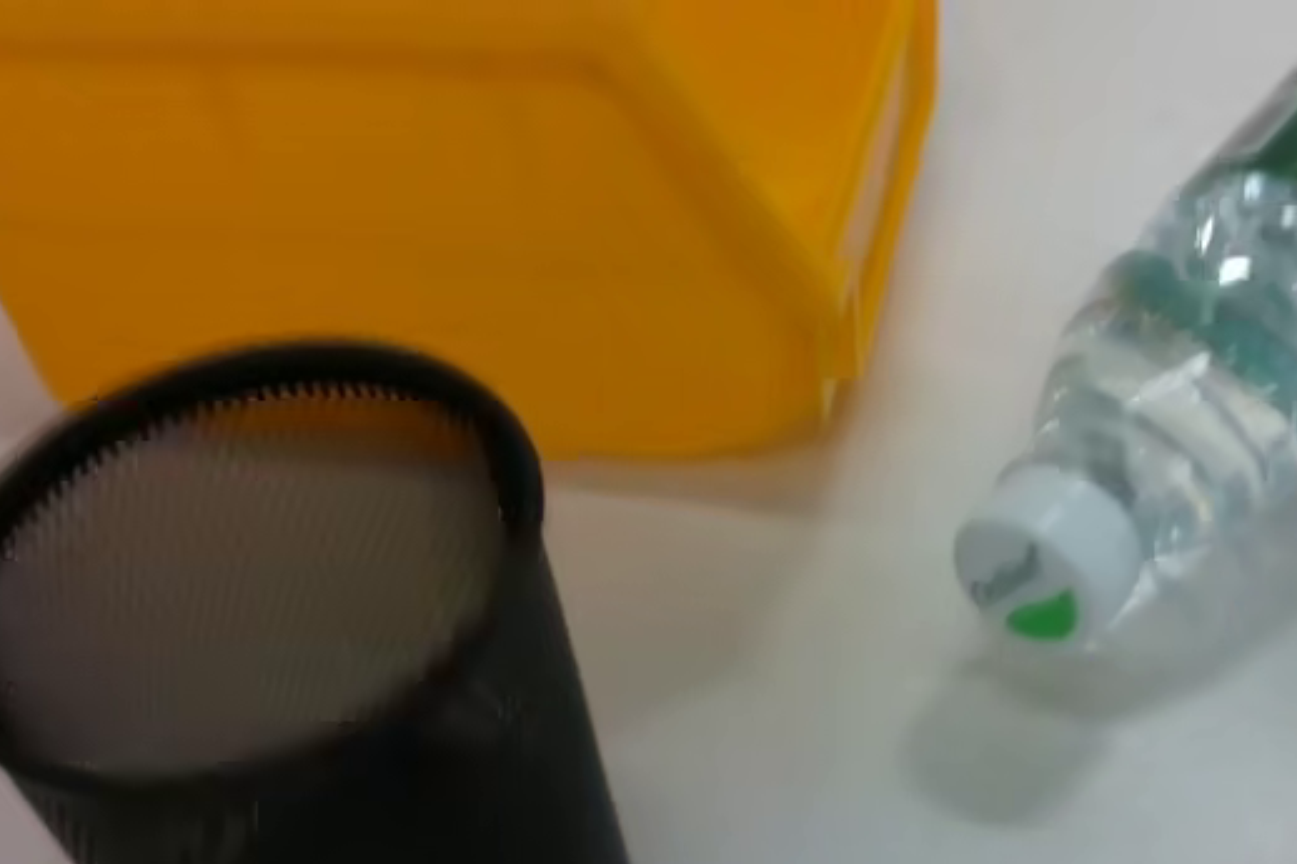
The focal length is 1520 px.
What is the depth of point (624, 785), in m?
0.30
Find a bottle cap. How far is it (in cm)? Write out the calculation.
Pixel: (1047, 552)
Opposite edges: (986, 501), (1118, 613)
Size in pixels = sqrt((1118 - 986)^2 + (613 - 501)^2) = 173 px
True size ≈ 3.1 cm
Depth = focal length * true size / size in pixels = 1520 * 3.1 / 173 = 27.2 cm
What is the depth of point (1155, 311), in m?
0.30
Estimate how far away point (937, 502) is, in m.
0.34
